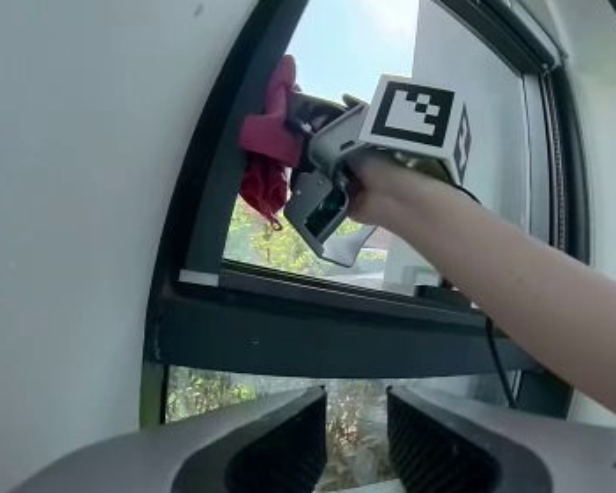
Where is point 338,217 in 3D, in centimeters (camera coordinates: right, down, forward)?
(2.4, -2.3, 21.1)

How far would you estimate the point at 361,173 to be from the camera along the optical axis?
0.199m

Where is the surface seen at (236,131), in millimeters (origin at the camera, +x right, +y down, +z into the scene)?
(-67, -105, 235)

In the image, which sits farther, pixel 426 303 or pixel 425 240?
pixel 426 303

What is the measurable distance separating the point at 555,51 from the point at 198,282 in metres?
1.044

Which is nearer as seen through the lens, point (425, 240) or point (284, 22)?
point (425, 240)

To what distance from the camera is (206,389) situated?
0.291 m

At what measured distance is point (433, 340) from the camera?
0.988 ft

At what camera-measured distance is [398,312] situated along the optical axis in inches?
10.85

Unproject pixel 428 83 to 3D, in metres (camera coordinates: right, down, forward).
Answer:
(0.084, -0.121, 0.165)

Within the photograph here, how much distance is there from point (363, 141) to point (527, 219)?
2.009ft

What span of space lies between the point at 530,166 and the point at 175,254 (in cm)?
78.4

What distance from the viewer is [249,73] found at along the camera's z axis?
9.55 inches

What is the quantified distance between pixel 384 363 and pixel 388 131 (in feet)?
0.794

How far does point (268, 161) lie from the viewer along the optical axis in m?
0.246

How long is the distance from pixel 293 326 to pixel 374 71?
43.8 cm

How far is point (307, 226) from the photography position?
0.691 ft

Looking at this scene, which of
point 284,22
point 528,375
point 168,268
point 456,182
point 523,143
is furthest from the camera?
point 523,143

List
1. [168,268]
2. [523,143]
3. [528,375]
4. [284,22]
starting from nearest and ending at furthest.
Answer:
[168,268], [284,22], [528,375], [523,143]

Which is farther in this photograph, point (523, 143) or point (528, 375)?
point (523, 143)

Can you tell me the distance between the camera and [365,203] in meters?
0.204

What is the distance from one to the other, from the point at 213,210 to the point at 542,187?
0.711 metres

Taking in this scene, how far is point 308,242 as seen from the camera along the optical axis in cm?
20.8
